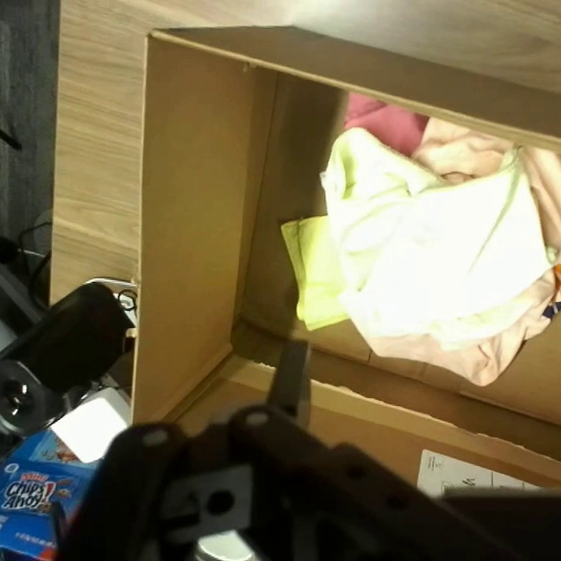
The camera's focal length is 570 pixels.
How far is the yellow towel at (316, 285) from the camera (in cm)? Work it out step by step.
Real size ≈ 12.8 cm
Endpoints: (305, 218), (324, 326)
Size in the image = √((324 − 305)² + (326 − 218)²) = 110 px
Distance = focal length × real size ÷ size in the image = 570 × 12.8 ÷ 110 = 66.3 cm
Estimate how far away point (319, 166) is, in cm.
62.3
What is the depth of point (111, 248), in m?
0.73
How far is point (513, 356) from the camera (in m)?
0.62
